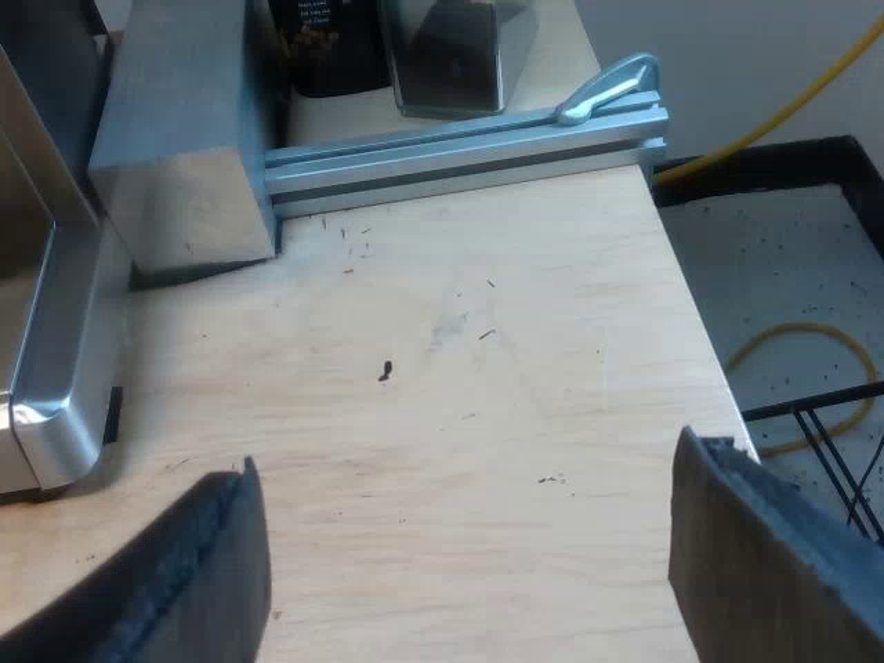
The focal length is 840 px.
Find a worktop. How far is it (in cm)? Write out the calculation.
Position in the image: (456, 359)
Endpoints: (123, 415), (736, 415)
Size in the image = 736 - 123 = 613 px
Real size ≈ 30.5 cm
Depth = focal length · real size / size in the image = 840 · 30.5 / 613 = 41.8 cm
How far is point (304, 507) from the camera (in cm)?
38.9
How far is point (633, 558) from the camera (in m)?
0.352
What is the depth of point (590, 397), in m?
0.411
